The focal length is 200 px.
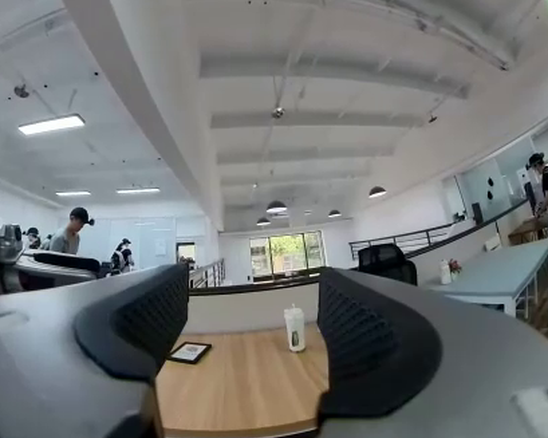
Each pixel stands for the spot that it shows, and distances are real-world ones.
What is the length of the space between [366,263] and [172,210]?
5.656 m

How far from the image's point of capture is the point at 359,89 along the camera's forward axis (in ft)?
10.381

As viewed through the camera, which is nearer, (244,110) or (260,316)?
(260,316)

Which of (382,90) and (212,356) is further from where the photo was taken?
(382,90)

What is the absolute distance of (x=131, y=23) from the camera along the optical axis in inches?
21.25

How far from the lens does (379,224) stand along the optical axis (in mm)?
6701

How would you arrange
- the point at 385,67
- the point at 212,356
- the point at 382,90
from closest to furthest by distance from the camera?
the point at 212,356
the point at 385,67
the point at 382,90

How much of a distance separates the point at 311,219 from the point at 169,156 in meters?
5.983

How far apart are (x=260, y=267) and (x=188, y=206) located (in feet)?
9.648

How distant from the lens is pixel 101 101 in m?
2.297

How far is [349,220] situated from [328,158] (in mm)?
2772

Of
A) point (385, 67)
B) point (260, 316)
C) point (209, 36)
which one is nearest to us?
point (260, 316)

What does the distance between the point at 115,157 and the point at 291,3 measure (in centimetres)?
533.3

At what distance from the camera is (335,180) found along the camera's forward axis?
6.997 meters

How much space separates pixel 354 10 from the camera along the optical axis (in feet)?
4.619

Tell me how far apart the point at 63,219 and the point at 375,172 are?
10.536 meters

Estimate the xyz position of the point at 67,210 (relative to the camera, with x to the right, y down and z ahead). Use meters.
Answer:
(-6.423, 0.121, 4.579)

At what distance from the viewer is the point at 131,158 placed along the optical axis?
174.79 inches

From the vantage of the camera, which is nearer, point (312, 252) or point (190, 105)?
point (190, 105)

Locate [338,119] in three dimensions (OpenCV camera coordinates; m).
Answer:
(1.489, -2.145, 4.085)

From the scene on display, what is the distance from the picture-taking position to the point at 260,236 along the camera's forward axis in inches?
264.87

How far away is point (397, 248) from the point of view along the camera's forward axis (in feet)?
4.443

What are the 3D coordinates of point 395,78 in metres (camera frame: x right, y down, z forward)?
(2.259, -2.342, 2.783)
